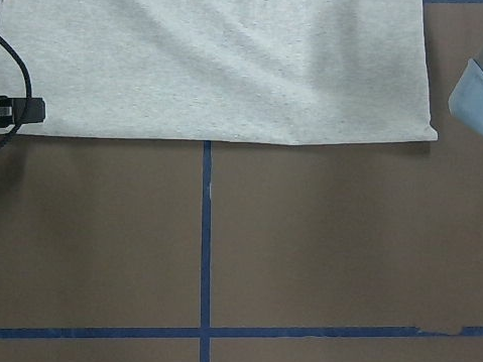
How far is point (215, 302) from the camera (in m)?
0.77
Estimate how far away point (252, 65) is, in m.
0.85
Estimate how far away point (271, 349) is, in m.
0.75
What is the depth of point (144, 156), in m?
0.83
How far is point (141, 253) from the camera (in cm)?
78.8
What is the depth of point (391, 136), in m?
0.82
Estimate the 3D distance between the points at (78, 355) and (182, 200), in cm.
19.7
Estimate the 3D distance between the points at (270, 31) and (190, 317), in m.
0.35
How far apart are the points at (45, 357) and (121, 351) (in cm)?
7.9
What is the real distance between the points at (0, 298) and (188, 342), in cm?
20.9
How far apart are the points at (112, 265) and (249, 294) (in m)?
0.15
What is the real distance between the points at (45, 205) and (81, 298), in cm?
11.3
